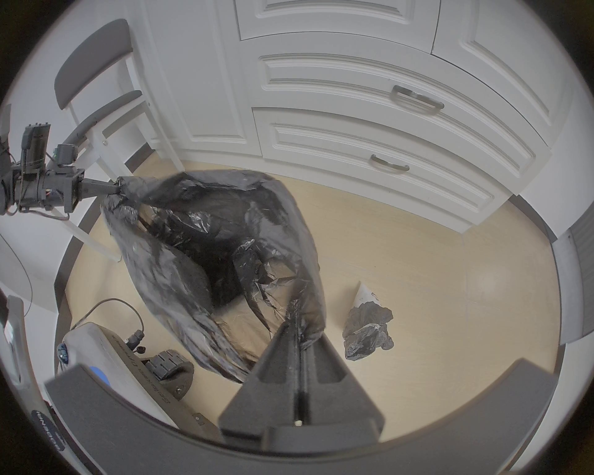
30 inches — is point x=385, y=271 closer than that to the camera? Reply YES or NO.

YES.

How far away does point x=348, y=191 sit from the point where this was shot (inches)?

21.2

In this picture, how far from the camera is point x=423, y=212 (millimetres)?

461

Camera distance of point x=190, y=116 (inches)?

17.1

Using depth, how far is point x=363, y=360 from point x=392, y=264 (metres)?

0.265

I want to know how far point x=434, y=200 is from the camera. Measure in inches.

15.5

